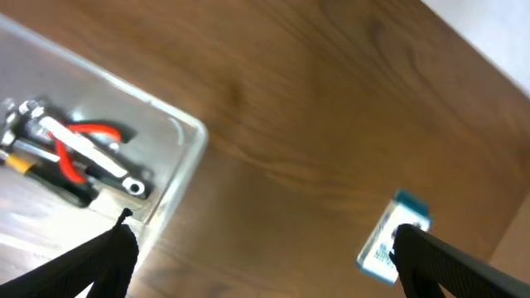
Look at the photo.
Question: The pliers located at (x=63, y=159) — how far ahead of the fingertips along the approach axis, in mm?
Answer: Roughly 215 millimeters.

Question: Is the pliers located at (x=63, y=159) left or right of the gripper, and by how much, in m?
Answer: About 0.243 meters left.

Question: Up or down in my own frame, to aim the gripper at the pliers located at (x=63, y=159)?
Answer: It's down.

